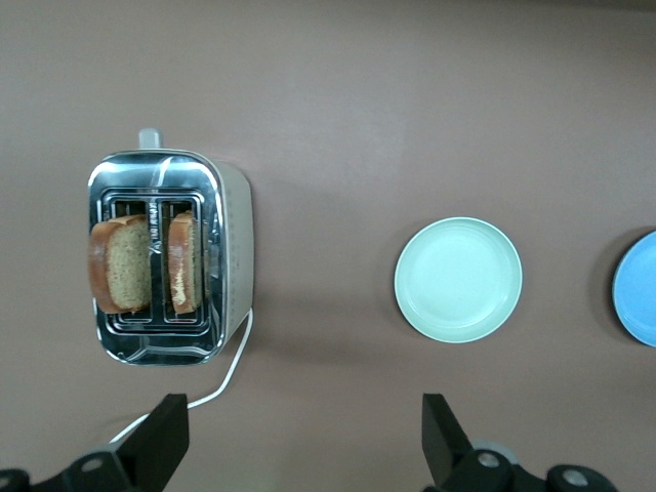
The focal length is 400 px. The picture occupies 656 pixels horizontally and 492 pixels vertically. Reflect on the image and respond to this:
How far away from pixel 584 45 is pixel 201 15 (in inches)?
22.62

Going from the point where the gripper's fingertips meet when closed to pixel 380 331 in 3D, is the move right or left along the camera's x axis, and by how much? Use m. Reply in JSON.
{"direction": "right", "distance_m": 0.091}

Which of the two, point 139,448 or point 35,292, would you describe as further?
point 35,292

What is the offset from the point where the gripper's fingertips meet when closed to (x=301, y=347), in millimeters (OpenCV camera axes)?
(-38, 97, 487)

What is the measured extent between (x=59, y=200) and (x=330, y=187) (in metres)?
0.42

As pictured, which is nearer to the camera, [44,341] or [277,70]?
[277,70]

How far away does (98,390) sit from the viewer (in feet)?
2.16

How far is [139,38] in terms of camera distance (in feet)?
1.93

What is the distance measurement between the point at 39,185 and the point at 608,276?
36.06 inches

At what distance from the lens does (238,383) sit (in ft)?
2.16

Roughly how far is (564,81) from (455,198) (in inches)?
9.37

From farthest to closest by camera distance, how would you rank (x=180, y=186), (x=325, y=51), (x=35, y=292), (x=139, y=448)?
1. (x=35, y=292)
2. (x=325, y=51)
3. (x=180, y=186)
4. (x=139, y=448)

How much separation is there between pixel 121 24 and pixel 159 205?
0.34m

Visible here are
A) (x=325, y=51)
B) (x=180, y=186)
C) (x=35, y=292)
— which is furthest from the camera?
(x=35, y=292)

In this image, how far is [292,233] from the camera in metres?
0.63

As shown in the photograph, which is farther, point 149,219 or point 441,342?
point 441,342

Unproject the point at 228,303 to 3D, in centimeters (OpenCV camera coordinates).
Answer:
(-12.1, 6.3, 46.6)

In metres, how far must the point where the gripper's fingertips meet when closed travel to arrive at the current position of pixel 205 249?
0.32

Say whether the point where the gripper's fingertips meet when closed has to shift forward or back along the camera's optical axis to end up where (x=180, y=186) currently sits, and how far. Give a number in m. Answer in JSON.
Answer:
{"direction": "forward", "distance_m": 0.270}

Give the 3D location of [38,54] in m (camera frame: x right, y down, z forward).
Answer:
(-0.438, -0.293, 0.590)

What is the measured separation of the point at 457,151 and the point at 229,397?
1.782ft

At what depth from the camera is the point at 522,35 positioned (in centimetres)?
58.9

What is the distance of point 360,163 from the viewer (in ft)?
2.01

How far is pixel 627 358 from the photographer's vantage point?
25.79 inches

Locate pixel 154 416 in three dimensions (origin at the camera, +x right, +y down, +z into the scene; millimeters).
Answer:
(-59, 55, 130)

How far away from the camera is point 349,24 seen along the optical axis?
0.59m

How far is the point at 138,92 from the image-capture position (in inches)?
23.54
